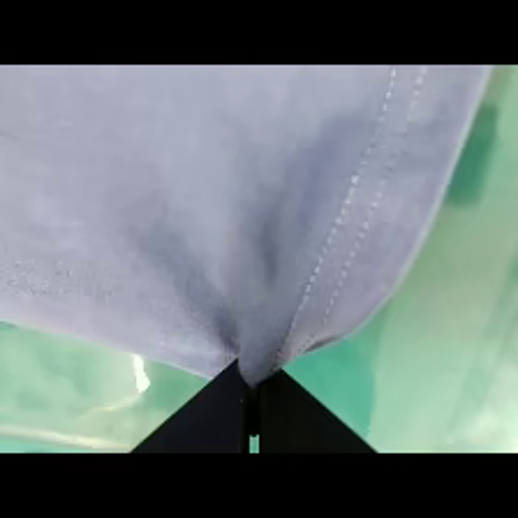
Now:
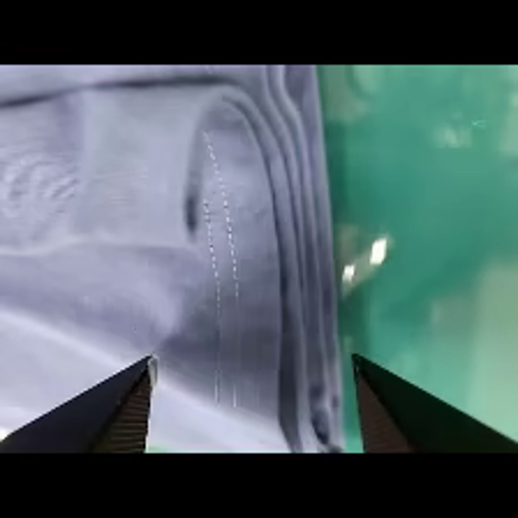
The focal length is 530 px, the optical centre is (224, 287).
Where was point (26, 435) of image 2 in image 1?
on the gripper
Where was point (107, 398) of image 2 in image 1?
on the gripper
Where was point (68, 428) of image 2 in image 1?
on the gripper
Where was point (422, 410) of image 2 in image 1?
on the gripper
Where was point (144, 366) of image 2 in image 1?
on the gripper
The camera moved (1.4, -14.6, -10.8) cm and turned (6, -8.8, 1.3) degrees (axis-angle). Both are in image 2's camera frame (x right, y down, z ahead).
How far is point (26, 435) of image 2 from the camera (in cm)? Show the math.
Same point in image 1: it moves with the camera, so can't triangulate
Depth by eye ~ 11.3 cm
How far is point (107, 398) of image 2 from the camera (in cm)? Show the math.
Same point in image 1: it moves with the camera, so can't triangulate
Depth by eye ~ 13.3 cm
